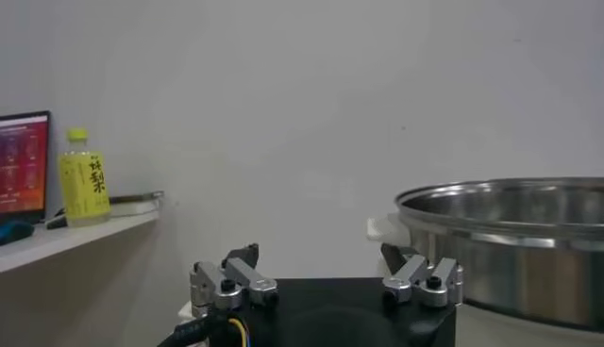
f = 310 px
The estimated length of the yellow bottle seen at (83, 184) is 16 cm.
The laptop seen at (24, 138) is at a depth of 65 cm.
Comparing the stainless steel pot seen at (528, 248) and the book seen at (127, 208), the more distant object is the book.
